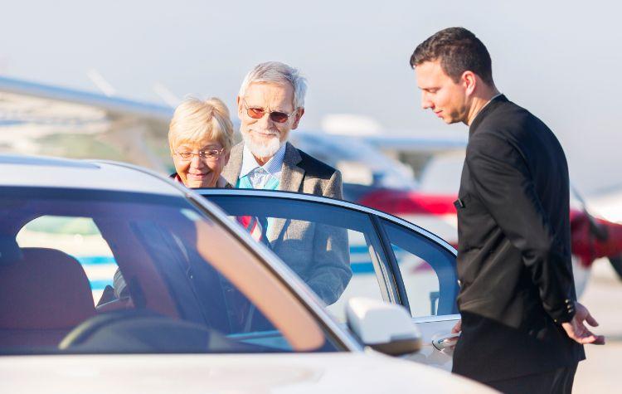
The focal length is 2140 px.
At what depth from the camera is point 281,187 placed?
29.2 feet

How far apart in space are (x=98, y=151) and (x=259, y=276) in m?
36.2

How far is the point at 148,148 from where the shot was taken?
3353 cm

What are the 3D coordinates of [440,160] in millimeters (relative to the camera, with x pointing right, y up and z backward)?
(2925, 822, -48156)

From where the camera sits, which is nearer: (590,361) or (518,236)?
(518,236)

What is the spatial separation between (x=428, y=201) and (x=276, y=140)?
16331mm

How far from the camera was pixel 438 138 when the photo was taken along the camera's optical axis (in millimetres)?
51719

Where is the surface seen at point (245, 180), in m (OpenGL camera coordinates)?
(-0.28, 0.07, -9.09)

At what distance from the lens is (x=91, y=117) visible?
33.6 m

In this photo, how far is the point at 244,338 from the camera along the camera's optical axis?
6.02m

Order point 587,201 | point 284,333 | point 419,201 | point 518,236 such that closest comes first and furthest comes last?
point 284,333 < point 518,236 < point 419,201 < point 587,201

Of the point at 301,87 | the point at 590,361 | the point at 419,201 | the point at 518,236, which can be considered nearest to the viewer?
the point at 518,236

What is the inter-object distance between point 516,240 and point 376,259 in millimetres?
1635

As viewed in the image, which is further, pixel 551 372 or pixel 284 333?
pixel 551 372

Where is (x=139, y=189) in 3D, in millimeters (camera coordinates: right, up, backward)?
(-456, 20, -5691)

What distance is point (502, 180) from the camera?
21.0 feet

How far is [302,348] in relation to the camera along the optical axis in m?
5.11

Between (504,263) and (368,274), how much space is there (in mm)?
3899

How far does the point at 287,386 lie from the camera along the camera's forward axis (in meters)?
4.51

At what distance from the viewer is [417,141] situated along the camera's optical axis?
51.9 meters

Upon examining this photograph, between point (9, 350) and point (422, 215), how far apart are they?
66.1 ft

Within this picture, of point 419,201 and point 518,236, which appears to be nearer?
point 518,236

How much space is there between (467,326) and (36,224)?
762 inches
